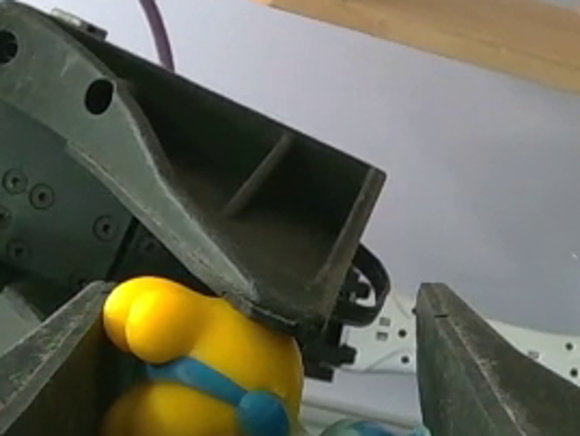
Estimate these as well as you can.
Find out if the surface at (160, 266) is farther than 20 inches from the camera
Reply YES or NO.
NO

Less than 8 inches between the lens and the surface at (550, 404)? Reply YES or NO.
YES

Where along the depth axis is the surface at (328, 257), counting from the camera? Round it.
6 inches

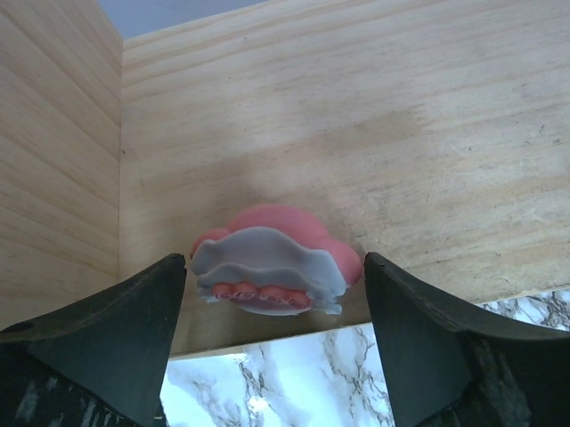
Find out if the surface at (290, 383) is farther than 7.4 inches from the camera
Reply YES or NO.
YES

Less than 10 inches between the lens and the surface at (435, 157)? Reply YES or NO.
YES

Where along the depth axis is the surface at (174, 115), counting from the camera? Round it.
8 inches

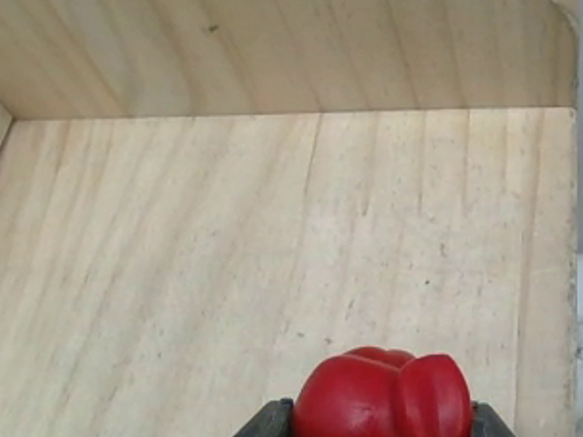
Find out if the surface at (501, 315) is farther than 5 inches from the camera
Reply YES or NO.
YES

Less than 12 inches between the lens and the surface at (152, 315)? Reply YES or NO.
YES

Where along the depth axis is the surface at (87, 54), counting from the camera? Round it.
9 inches

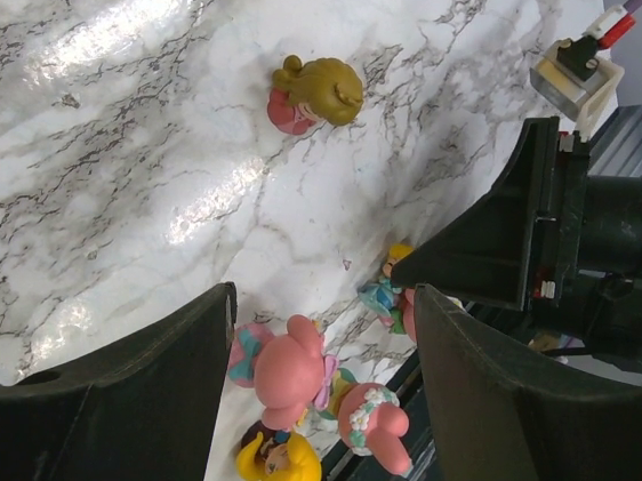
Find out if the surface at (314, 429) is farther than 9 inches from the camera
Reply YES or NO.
YES

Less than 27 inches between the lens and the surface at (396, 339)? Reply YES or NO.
YES

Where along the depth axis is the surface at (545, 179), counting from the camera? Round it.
9 inches

